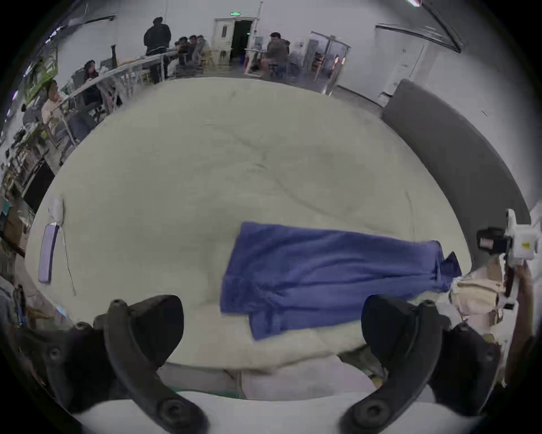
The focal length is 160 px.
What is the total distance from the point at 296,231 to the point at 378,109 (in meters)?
7.838

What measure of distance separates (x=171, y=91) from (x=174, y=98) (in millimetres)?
181

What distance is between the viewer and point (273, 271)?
0.782 feet

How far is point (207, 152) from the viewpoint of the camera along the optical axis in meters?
0.354

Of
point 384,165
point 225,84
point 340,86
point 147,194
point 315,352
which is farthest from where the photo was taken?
point 340,86

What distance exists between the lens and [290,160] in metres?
0.392

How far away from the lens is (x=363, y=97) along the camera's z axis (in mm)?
5313

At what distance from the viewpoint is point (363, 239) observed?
288mm

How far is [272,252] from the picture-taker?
0.256 meters

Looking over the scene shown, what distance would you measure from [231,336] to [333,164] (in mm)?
464

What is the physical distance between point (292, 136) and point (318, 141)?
9.3cm

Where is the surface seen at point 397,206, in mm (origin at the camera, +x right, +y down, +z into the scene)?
(389, -33, 399)

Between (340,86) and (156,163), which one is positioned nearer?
(156,163)

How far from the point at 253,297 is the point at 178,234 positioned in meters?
0.158

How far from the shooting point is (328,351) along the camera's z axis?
0.184 metres

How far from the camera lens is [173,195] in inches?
10.83

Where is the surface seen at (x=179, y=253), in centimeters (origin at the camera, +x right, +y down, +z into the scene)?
(-14.4, 5.7, 22.3)

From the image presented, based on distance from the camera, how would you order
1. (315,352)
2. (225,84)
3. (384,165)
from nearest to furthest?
(315,352), (384,165), (225,84)

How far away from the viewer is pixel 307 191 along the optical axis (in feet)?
1.133

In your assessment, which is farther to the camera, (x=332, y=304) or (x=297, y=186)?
(x=297, y=186)

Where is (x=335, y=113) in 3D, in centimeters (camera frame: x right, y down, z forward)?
(36.6, -59.5, 74.5)

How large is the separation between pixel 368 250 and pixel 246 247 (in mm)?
238
